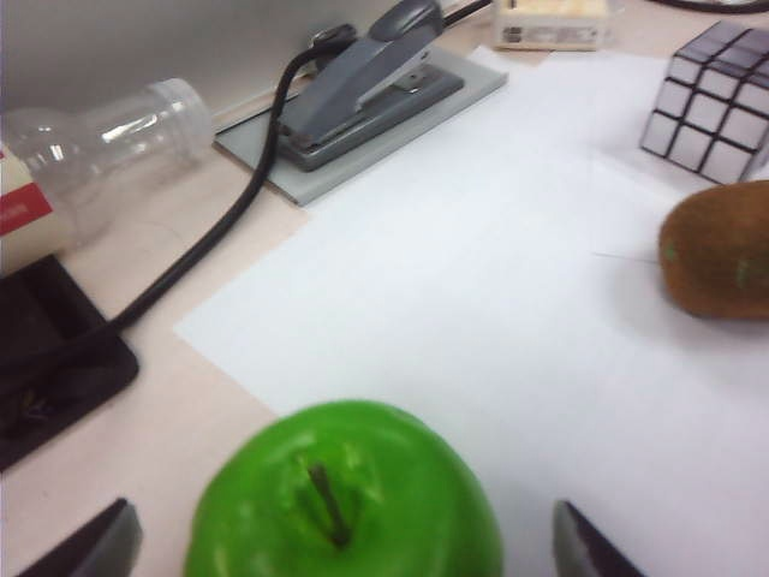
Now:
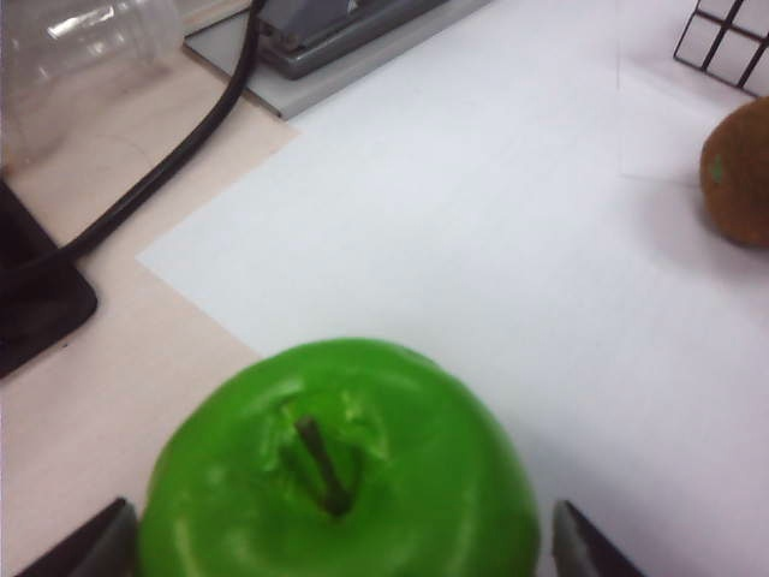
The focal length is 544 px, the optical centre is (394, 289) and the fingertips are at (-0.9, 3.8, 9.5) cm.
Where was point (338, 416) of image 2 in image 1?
[341, 463]
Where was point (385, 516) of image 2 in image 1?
[377, 546]
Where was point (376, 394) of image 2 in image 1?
[371, 446]
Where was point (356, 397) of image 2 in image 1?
[355, 448]
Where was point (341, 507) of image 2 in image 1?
[343, 539]
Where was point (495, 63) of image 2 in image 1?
[483, 153]
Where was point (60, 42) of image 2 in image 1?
[111, 145]
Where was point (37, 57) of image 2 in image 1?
[92, 158]
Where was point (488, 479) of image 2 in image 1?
[458, 515]
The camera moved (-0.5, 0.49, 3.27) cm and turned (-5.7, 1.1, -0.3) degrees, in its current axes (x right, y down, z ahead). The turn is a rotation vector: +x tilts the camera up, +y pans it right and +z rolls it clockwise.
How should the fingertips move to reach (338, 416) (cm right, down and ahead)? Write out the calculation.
Match in image 1: (341, 463)
Lens distortion: small, but there's too little parallax to triangulate reliably
Depth ≈ 10.5 cm
Right of the camera = (x - centre x) · depth / focal length = (338 - 394) · 10.5 / 544 = -1.1 cm
Down from the camera = (y - centre y) · depth / focal length = (416 - 289) · 10.5 / 544 = 2.5 cm
Offset = (right, down, depth) - fingertips = (-1.1, 2.5, 10.5) - (-0.9, 3.8, 9.5) = (-0.2, -1.3, 1.0) cm
Between the fingers? no
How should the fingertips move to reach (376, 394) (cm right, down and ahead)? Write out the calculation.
Match in image 1: (371, 446)
Lens distortion: small
Without the rotation = (371, 446) rotated by (5.7, -1.1, 0.3) degrees = (361, 389)
Disparity in x = 361 - 376 = -15 px
Pixels from centre = 361 - 394 = -33 px
Depth = (focal length · move right - pixels from centre · move ahead) / disparity = (544 · (-0.5) - (-33) · 3.27) / (-15) = (-272 - (-107.91)) / (-15) = -164.09 / (-15) = 10.9 cm
Right of the camera = (x - centre x) · depth / focal length = (376 - 394) · 10.9 / 544 = -0.4 cm
Down from the camera = (y - centre y) · depth / focal length = (394 - 289) · 10.9 / 544 = 2.1 cm
Offset = (right, down, depth) - fingertips = (-0.4, 2.1, 10.9) - (-0.9, 3.8, 9.5) = (0.5, -1.7, 1.4) cm
Between the fingers? no
